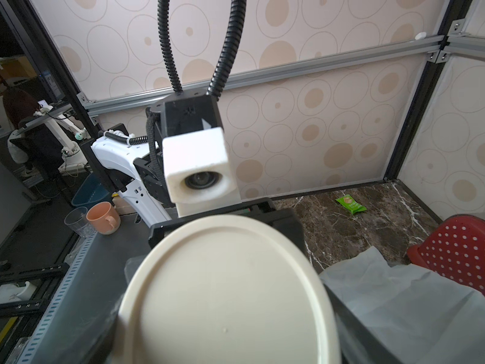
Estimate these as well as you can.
Q: depth from camera for the spot at column 28, row 175
I need it in inches. No need to be exact.
A: 85
Q: Find the depth of the green packet @ column 351, row 203. I need it in inches. No need to be exact.
A: 29
Q: Range to the spot at column 188, row 289, in inches? No need to be exact.
A: 3
Q: Depth check: which is nearer the camera, the spot at column 423, row 178 or the spot at column 87, row 272?
A: spot at column 87, row 272
Q: Find the distance between the spot at column 23, row 213 and the camera. I need it in inches. No need to be exact.
A: 80
Q: Say the depth of the spot at column 213, row 310. I need it in inches. No need to be exact.
A: 3
Q: Find the distance between the spot at column 91, row 218 and the camera. I need it in inches. No need to be exact.
A: 28
Q: Could you tell me how far apart the green packet @ column 351, row 203 and the spot at column 91, row 218 really are, in inches? No need to be exact.
A: 37
